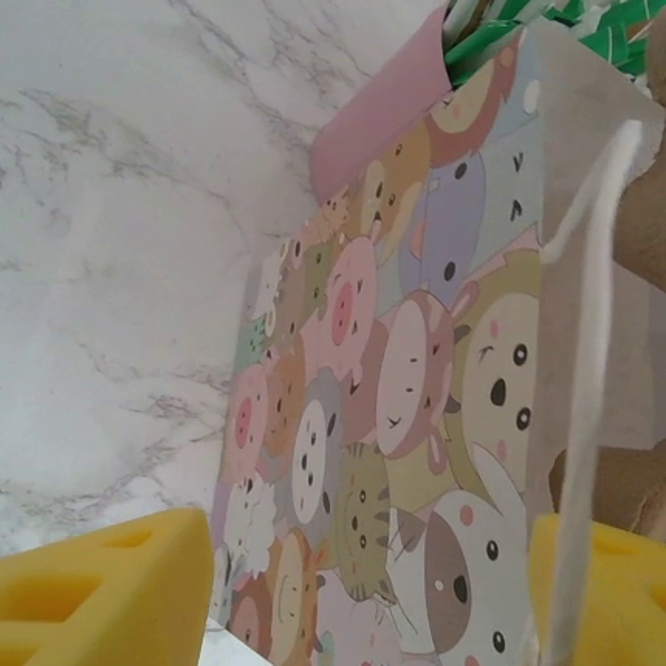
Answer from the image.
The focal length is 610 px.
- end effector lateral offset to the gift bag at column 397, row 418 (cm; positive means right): +0.7
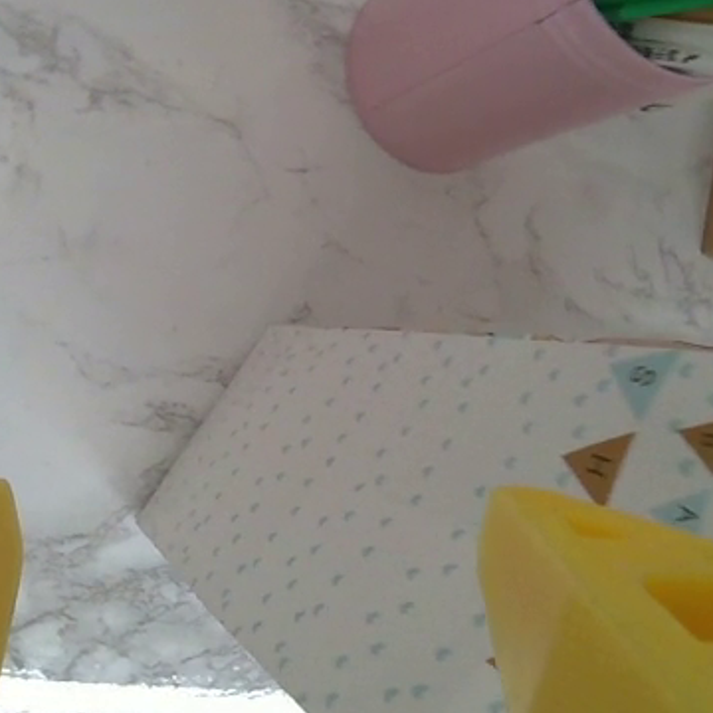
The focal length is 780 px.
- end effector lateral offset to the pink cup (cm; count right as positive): +8.9
